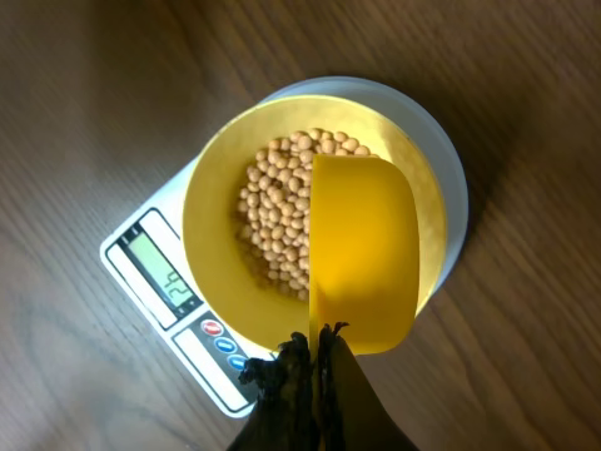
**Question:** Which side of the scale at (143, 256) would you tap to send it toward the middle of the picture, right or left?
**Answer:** Left

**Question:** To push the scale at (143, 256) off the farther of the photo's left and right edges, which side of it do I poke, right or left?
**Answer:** Left

